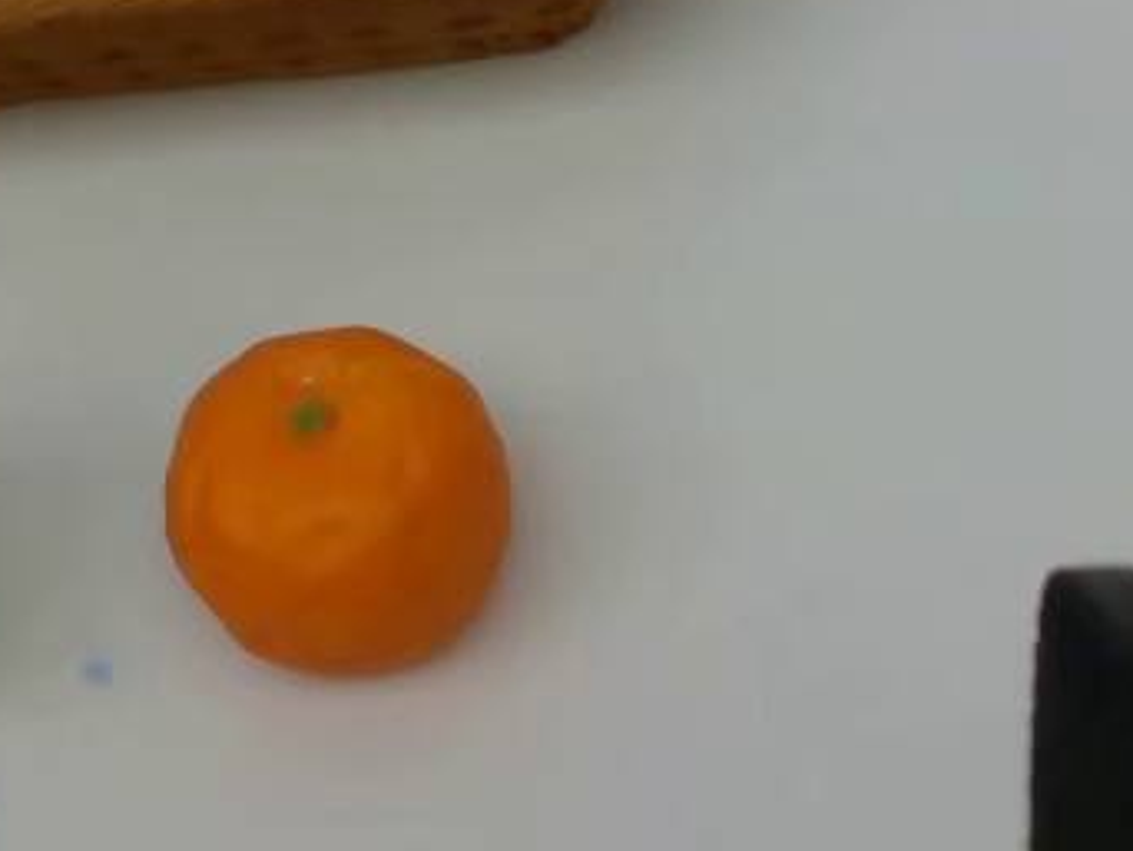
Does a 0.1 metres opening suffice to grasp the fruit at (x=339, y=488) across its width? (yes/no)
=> Yes.
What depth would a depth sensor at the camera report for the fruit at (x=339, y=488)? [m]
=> 0.391 metres.
